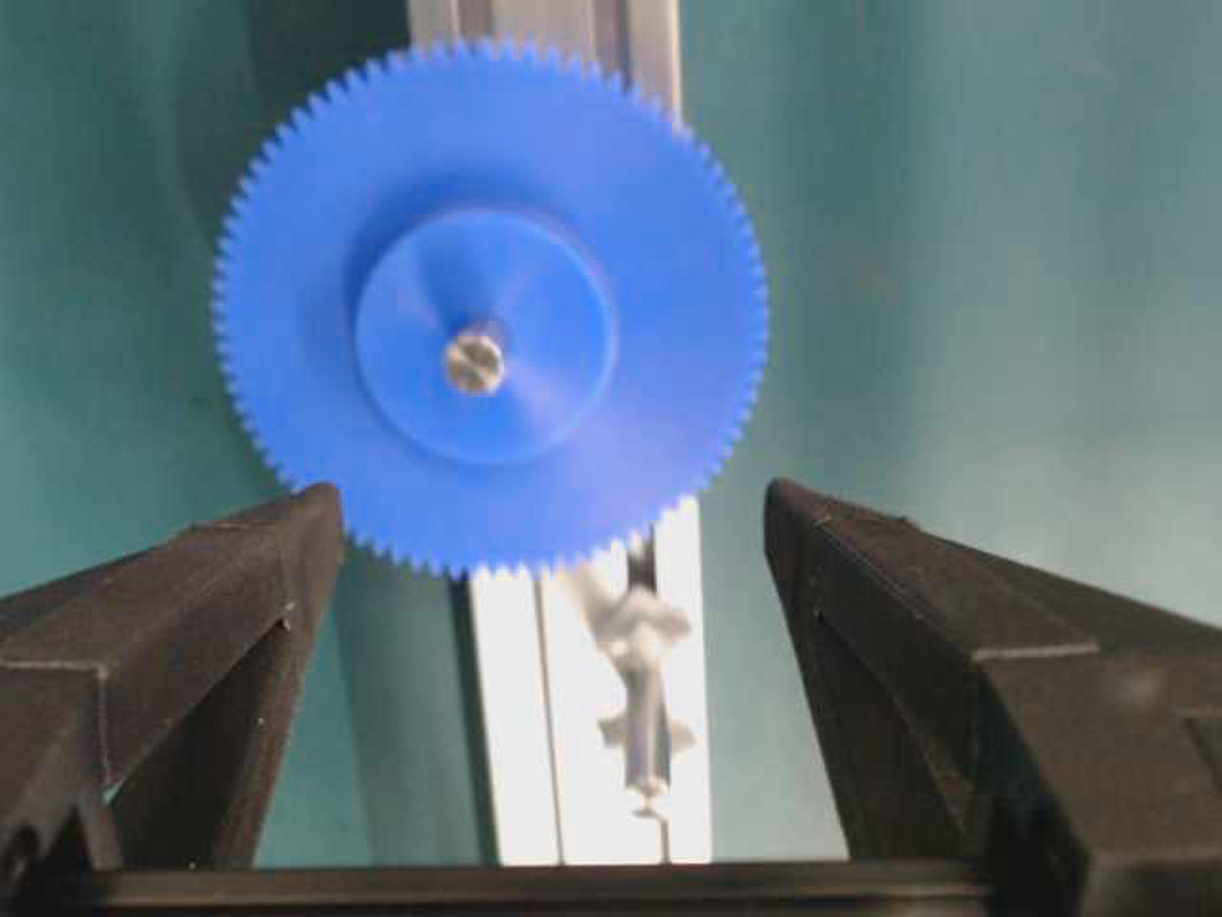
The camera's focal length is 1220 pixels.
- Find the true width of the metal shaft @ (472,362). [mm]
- 11 mm.
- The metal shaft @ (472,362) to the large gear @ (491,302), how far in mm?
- 19 mm.
